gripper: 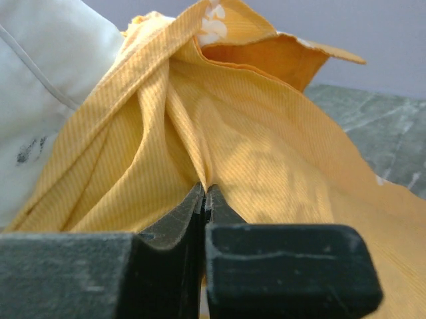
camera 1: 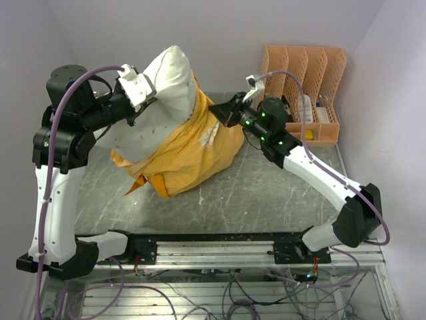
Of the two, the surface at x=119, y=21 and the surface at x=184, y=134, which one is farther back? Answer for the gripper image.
surface at x=119, y=21
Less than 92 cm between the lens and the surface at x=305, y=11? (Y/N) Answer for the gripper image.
Y.
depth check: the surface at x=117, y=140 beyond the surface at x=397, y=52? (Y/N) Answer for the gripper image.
N.
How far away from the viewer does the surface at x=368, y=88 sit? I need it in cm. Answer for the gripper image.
57.7
